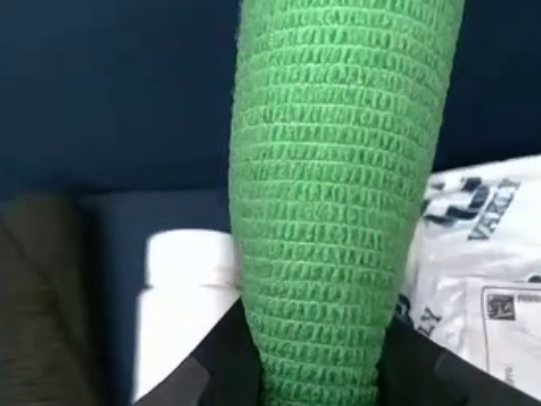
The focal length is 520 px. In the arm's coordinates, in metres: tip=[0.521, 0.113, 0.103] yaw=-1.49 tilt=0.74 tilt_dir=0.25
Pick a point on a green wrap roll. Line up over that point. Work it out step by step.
Green wrap roll: at (346, 195)
Going straight down, the gripper lands at: (294, 303)
Gap right in the image ≈ 0.011 m
Gap up in the image ≈ 0.007 m
Image right, in the arm's axes = (cos(yaw), sin(yaw)) = (cos(-1.49), sin(-1.49)) = (0.081, -0.997)
Image up, in the arm's axes = (-sin(yaw), cos(yaw)) = (0.997, 0.081)
Move = gap right * image right + gap up * image up = 0.011 * (0.081, -0.997) + 0.007 * (0.997, 0.081) = (0.008, -0.010) m
New position = tip + move = (0.521, 0.113) + (0.008, -0.010) = (0.529, 0.103) m
Length of the move = sqrt(0.008^2 + (-0.010)^2) = 0.013 m
Lined up to begin with (within 0.02 m)? 0.013 < 0.02, so yes
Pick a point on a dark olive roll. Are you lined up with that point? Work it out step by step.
Dark olive roll: at (37, 319)
Going straight down, the gripper lands at: (294, 303)
Gap right in the image ≈ -0.095 m
Gap up in the image ≈ 0.011 m, ignoring height (the point only appears below the landing spot because of the viewpoint)
Image right, in the arm's axes = (cos(yaw), sin(yaw)) = (cos(-1.49), sin(-1.49)) = (0.081, -0.997)
Image up, in the arm's axes = (-sin(yaw), cos(yaw)) = (0.997, 0.081)
Move = gap right * image right + gap up * image up = -0.095 * (0.081, -0.997) + 0.011 * (0.997, 0.081) = (0.003, 0.096) m
New position = tip + move = (0.521, 0.113) + (0.003, 0.096) = (0.524, 0.209) m
Length of the move = sqrt(0.003^2 + 0.096^2) = 0.096 m
Lined up (within 0.02 m)? 0.096 >= 0.02, so no
